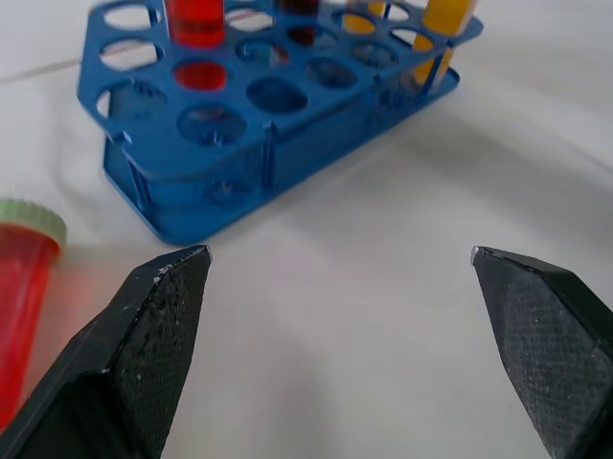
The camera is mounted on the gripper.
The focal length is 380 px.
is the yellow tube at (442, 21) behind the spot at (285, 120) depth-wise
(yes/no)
yes

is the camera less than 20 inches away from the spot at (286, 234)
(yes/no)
yes

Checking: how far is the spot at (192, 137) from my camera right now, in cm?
around 16.6 centimetres

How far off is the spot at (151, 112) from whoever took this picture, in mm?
around 154 millimetres

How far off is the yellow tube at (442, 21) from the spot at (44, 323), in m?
around 0.259 metres

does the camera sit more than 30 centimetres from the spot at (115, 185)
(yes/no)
no

